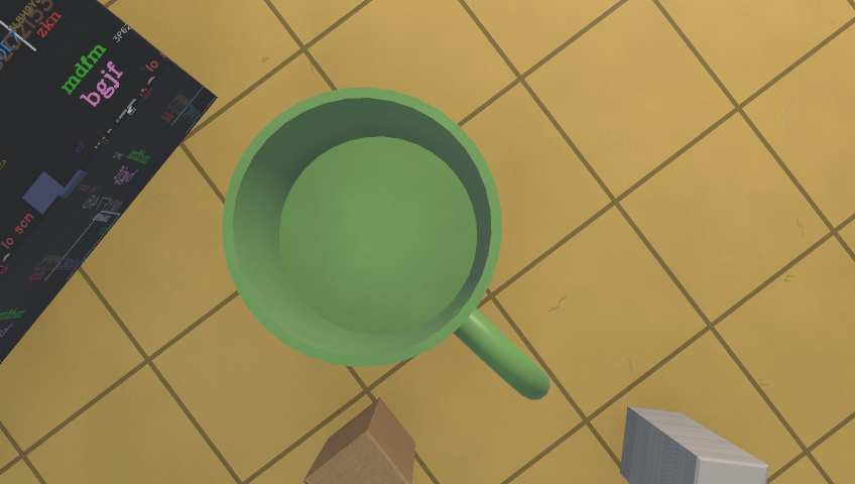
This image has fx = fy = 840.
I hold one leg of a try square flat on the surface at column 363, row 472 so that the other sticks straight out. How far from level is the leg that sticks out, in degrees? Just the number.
90
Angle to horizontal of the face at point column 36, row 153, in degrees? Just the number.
0
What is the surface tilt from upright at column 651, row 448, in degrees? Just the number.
0
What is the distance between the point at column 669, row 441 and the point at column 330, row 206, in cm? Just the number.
14.2
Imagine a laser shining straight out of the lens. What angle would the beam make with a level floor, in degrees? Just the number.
88
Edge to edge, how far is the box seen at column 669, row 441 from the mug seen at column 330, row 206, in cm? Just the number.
3.7
